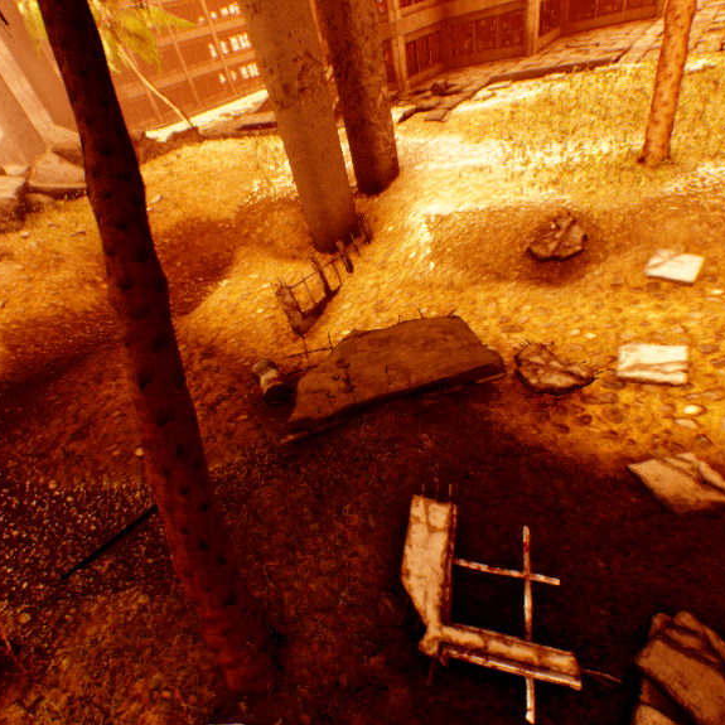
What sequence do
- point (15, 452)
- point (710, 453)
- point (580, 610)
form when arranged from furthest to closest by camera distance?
1. point (15, 452)
2. point (710, 453)
3. point (580, 610)

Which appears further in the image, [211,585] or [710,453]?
[710,453]

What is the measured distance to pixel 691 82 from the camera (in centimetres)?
1388

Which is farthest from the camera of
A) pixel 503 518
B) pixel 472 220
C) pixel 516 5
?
pixel 516 5

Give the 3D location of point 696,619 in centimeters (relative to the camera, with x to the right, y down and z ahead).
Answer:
(290, 224, 362)

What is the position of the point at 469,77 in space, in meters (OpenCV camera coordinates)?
(5.57, -14.92, 21.40)

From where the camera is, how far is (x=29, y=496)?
7.05m

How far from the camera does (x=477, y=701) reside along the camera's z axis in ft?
12.0

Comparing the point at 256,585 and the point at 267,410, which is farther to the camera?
the point at 267,410

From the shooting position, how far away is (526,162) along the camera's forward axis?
12077 millimetres

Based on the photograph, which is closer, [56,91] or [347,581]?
[347,581]

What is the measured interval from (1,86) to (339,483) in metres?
31.9

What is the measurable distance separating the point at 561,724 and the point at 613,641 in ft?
2.85

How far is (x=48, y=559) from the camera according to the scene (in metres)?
5.86

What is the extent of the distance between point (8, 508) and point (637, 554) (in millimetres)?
9390

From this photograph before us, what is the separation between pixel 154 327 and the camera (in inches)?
109

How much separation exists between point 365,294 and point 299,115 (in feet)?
16.8

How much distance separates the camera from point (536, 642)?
13.1 feet

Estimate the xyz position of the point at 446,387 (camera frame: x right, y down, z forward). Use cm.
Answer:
(136, 41, 661)

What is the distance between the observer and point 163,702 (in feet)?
11.6

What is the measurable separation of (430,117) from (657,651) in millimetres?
19269

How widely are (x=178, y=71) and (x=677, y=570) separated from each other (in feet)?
173

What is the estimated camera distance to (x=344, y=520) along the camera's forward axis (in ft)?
15.9
